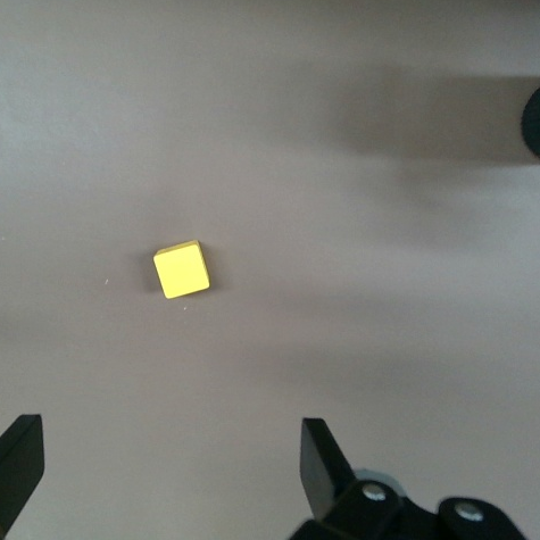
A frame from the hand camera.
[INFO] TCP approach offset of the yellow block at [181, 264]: 12.4 in
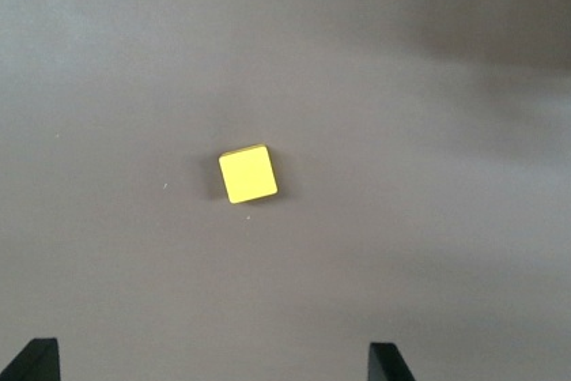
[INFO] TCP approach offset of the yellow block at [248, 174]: 14.7 in
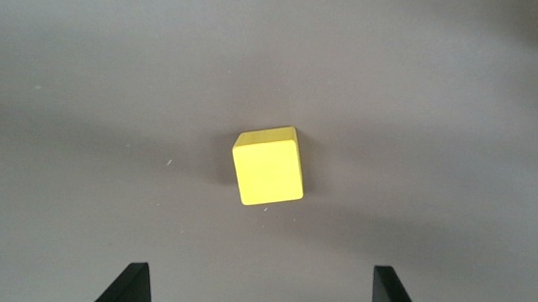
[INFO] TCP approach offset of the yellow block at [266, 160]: 5.3 in
